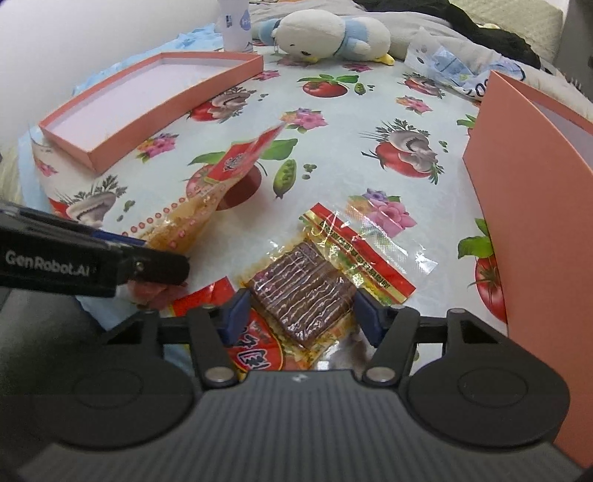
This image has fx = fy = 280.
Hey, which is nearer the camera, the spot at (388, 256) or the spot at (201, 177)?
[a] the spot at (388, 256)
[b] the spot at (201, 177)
a
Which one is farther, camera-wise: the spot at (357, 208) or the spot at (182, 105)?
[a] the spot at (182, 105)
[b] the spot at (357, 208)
a
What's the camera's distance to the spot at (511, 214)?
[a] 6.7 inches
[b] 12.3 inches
a
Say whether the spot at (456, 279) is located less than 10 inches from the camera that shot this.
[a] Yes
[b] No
a
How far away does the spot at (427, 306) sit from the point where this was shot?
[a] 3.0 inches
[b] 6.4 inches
b
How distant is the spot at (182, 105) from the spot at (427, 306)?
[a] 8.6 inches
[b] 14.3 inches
b
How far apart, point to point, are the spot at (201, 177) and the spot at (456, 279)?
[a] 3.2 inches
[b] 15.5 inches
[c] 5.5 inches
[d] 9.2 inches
d
